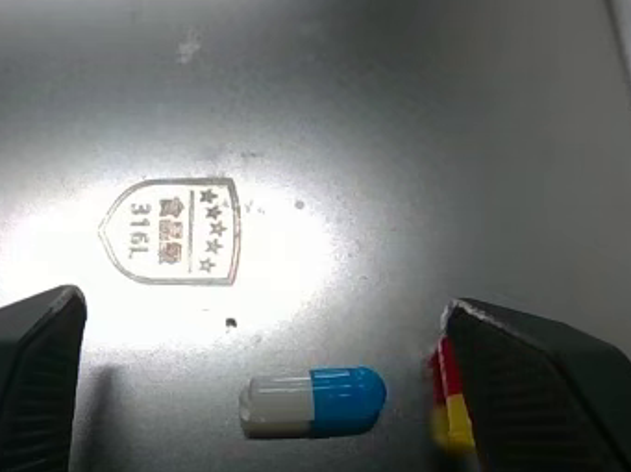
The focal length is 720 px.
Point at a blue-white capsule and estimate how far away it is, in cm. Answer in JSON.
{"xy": [319, 400], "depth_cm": 11.0}
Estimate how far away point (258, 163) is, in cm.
13.0
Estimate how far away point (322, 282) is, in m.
0.12
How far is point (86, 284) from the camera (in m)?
0.12
